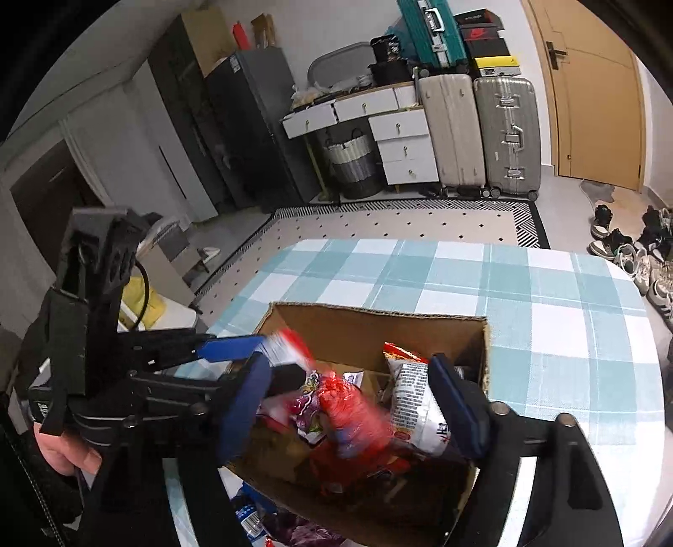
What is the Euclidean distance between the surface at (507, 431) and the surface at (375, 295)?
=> approximately 33.1 cm
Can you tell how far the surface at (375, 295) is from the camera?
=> approximately 39.1 cm
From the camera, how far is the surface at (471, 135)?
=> approximately 121.1 cm
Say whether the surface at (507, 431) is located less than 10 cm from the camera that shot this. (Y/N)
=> Y
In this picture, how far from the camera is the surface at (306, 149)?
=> approximately 195.2 cm
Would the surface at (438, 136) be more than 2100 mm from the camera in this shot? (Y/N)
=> N
